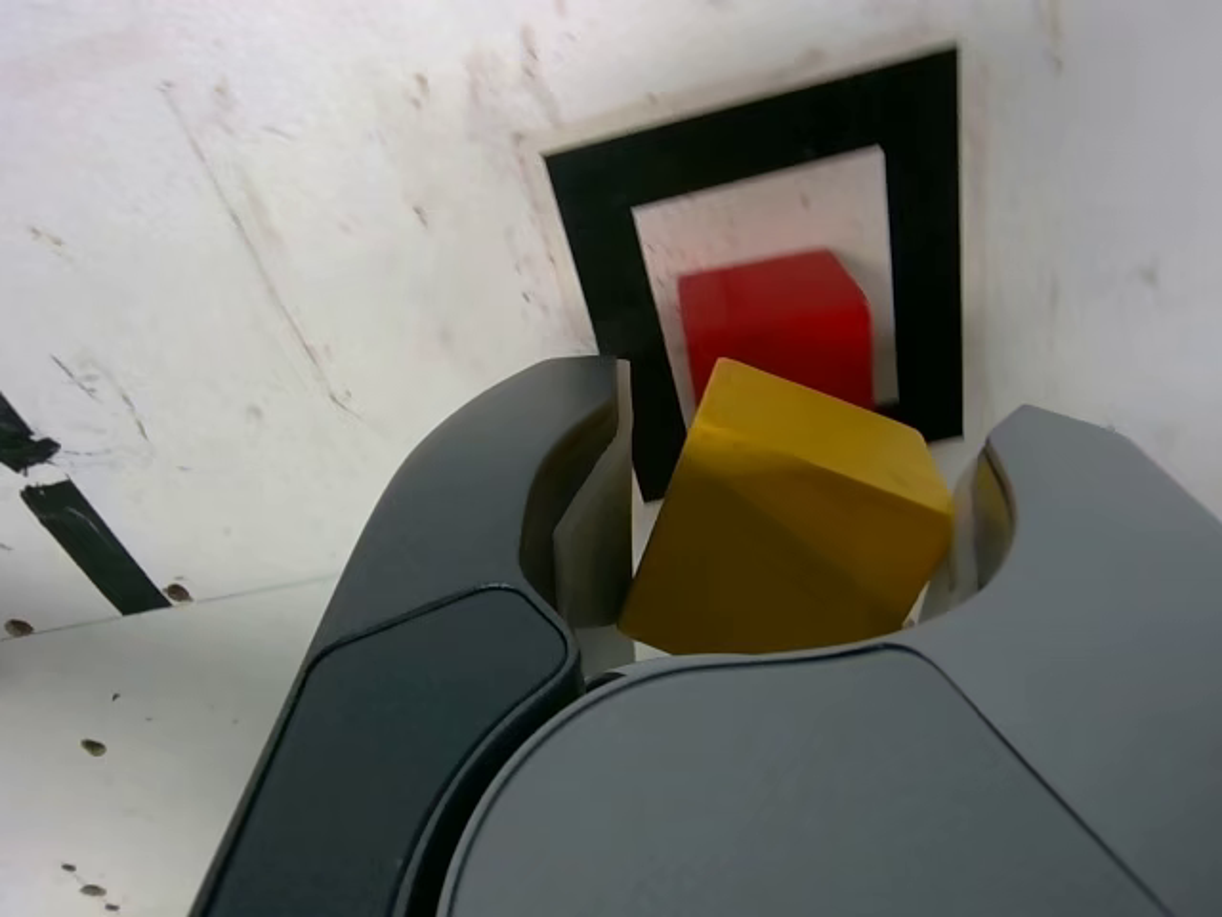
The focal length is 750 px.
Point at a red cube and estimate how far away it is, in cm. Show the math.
Location: (787, 316)
Edge pixels: (685, 334), (870, 328)
Span in pixels = √((870 − 685)² + (334 − 328)²) = 185 px
Actual span ≈ 3.9 cm
Depth = focal length × actual span / span in pixels = 750 × 3.9 / 185 = 15.8 cm
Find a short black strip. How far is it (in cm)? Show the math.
Location: (62, 507)
Edge pixels: (43, 486), (147, 610)
Span in pixels = √((147 − 43)² + (610 − 486)²) = 162 px
Actual span ≈ 5.5 cm
Depth = focal length × actual span / span in pixels = 750 × 5.5 / 162 = 25.5 cm
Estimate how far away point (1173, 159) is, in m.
0.176
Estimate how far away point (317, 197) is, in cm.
18.4
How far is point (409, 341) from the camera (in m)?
0.204
